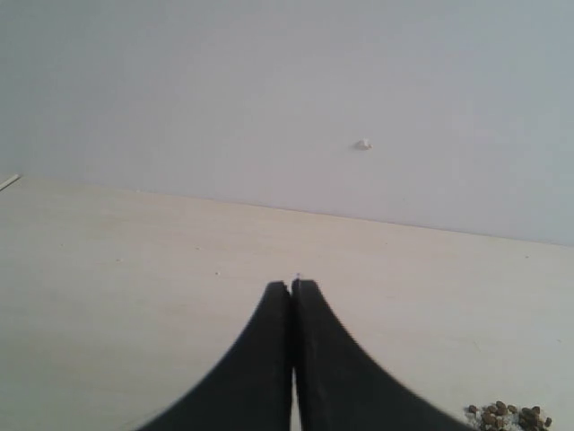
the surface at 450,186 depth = 67.0 cm
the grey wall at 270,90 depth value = 59.8 cm
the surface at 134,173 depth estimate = 66.2 cm
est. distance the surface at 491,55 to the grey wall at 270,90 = 29.0 cm
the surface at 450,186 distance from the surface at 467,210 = 5.5 cm
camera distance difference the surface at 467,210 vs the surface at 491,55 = 11.5 cm
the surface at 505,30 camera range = 56.1 cm
